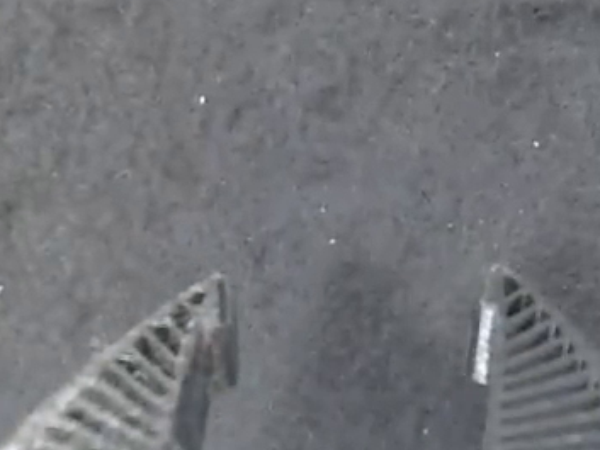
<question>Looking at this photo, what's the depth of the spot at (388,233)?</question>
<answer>Roughly 146 mm.</answer>
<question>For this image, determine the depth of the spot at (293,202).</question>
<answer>Estimated at 148 mm.</answer>
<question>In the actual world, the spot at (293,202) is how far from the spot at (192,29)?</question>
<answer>About 40 mm, straight-line.</answer>
